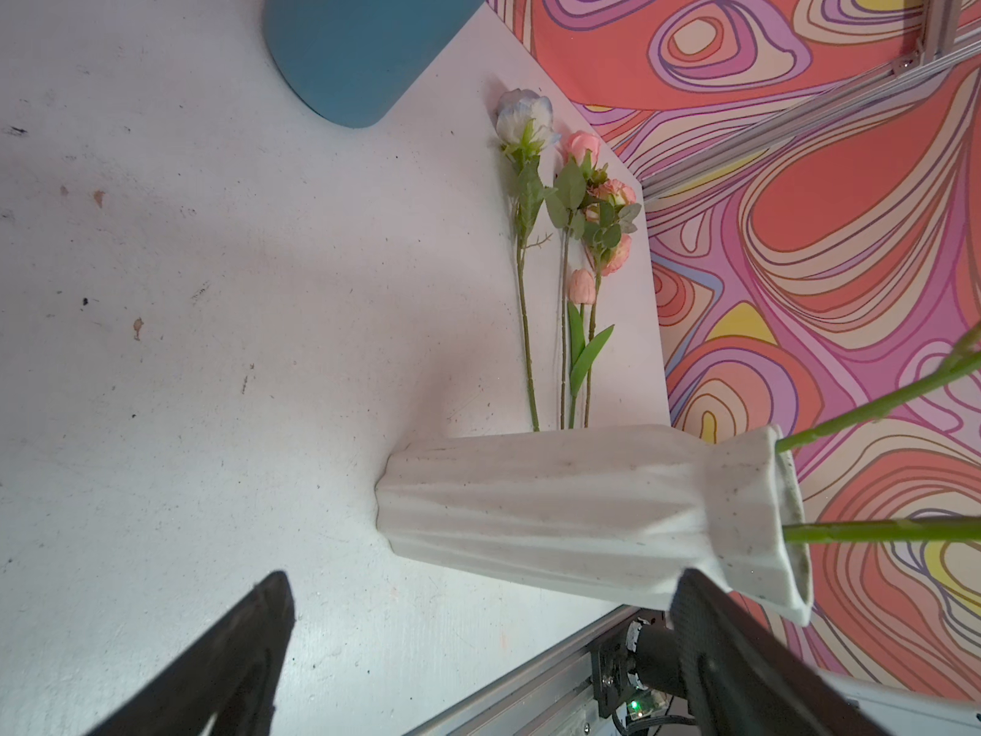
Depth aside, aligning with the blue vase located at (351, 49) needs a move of 8.3 centimetres left and 13.6 centimetres up.
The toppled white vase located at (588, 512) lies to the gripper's right.
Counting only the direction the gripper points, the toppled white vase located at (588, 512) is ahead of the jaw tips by 7.2 centimetres.
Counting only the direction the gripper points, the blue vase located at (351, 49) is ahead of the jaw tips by 25.7 centimetres.
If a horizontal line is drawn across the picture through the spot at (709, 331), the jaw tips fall below it.
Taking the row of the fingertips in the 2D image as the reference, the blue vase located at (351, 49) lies above it.
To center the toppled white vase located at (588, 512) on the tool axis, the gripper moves 4.7 centimetres right and 4.9 centimetres down.
